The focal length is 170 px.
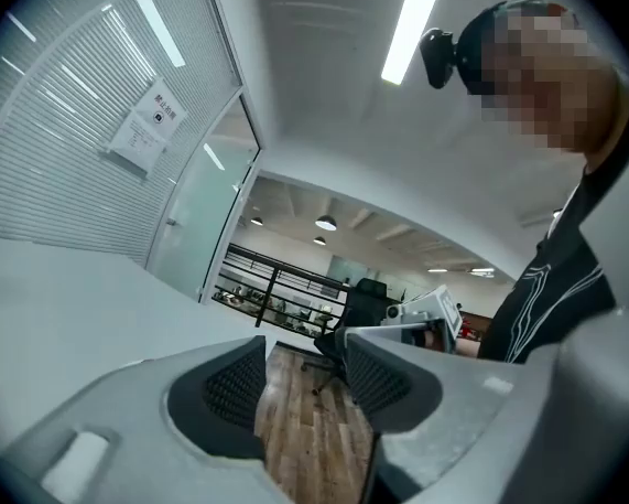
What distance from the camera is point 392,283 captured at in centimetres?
434.3

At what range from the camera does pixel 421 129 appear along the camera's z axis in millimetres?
2008

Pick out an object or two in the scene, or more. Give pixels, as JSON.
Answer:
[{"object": "wooden plank floor", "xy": [307, 450]}]

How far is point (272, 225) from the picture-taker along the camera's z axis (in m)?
4.452

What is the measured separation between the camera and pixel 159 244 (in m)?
0.963

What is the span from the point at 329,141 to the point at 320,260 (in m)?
2.853

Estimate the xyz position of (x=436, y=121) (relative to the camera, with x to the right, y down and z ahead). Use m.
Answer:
(1.820, -1.941, 1.776)

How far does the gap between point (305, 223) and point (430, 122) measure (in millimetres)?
3515

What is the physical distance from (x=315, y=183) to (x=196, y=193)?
1.465m

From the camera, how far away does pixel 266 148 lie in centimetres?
205.4

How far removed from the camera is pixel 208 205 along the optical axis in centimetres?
153.6

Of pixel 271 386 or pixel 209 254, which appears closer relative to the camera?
pixel 271 386

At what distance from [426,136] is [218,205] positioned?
10.514 ft

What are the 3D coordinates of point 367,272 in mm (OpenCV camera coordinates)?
(1433, 566, 4374)

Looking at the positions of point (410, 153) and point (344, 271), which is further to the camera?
point (344, 271)

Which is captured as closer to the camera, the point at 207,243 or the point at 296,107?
the point at 207,243

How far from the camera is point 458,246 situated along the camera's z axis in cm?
219.5

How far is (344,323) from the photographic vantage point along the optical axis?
1752 millimetres
